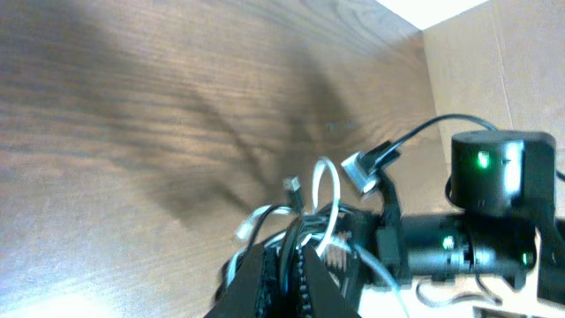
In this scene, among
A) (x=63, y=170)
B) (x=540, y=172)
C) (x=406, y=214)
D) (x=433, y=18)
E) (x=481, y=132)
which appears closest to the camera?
(x=540, y=172)

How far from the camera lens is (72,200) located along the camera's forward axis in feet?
0.73

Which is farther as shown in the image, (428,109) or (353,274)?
(428,109)

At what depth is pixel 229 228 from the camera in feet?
1.03

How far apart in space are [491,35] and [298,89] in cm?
64.5

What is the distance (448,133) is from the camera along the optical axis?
0.84 m

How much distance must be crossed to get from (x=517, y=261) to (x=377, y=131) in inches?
14.98

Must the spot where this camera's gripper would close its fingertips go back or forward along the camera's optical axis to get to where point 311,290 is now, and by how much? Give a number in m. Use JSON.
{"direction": "back", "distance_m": 0.030}

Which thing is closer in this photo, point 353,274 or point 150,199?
point 353,274

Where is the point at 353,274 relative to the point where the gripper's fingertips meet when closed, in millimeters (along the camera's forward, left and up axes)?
(141, -58, -61)

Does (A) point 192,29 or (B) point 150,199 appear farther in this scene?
(A) point 192,29

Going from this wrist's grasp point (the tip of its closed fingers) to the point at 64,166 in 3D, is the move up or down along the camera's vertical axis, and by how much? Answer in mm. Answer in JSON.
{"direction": "up", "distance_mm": 28}

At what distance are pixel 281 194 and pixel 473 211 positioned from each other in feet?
0.70

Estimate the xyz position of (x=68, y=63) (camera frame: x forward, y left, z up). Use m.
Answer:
(0.233, 0.178, 0.079)

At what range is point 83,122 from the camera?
235mm

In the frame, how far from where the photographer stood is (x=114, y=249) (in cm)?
23.7

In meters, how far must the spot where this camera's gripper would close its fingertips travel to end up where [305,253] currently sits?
0.01

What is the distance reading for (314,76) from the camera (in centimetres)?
45.9

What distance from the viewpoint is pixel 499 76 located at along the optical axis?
733mm

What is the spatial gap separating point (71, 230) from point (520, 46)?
0.95 meters

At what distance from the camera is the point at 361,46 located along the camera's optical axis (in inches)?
22.91

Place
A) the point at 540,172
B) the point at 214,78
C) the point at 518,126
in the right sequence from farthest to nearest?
the point at 518,126 → the point at 214,78 → the point at 540,172

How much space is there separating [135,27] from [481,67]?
2.737 ft

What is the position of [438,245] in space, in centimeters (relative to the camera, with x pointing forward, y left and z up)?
(23.4, -12.6, -7.1)

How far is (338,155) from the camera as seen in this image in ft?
1.55

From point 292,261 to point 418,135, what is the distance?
71.9cm

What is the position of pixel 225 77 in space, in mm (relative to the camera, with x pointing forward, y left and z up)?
(339, 70, 97)
